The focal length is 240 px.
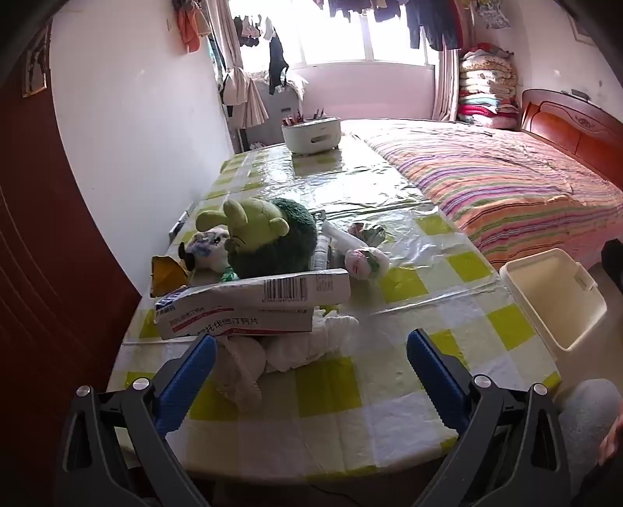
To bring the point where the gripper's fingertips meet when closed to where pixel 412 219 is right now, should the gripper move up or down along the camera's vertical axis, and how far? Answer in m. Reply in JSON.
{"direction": "up", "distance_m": 0.115}

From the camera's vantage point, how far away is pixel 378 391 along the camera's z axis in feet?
0.614

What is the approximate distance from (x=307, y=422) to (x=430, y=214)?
0.388 meters

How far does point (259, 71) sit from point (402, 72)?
1698 mm

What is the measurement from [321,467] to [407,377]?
11.2 centimetres

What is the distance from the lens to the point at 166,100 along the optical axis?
2.189 ft

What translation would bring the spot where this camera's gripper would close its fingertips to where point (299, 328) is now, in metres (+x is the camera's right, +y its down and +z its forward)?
(-0.009, 0.018, 0.063)

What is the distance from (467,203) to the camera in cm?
41.8

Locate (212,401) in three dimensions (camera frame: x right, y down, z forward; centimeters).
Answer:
(-9.8, 13.5, 19.5)

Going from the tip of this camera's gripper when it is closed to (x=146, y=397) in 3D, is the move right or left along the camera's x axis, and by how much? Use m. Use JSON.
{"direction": "left", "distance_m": 0.055}

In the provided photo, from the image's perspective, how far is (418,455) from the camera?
133 mm

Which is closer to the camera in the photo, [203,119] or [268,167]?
[268,167]

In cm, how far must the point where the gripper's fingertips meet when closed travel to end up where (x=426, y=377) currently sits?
6.8

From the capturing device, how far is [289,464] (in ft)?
0.476

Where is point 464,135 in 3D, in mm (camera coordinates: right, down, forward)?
(832, -702, 964)

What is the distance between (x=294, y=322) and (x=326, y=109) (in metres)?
2.792

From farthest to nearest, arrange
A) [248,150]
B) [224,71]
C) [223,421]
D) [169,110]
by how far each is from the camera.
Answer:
[248,150] → [224,71] → [169,110] → [223,421]

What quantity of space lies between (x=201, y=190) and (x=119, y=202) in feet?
1.902

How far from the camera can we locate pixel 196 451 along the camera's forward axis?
152 mm

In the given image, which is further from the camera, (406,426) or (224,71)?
(224,71)

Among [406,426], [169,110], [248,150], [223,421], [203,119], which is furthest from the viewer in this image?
[248,150]

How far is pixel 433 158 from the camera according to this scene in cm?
63.6

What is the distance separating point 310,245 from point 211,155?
47.77 inches

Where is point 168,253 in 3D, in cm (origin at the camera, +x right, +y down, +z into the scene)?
(-28.6, -2.3, 42.0)

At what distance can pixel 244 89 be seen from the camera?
133.8cm

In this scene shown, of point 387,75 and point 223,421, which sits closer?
point 223,421

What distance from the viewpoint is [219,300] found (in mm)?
165
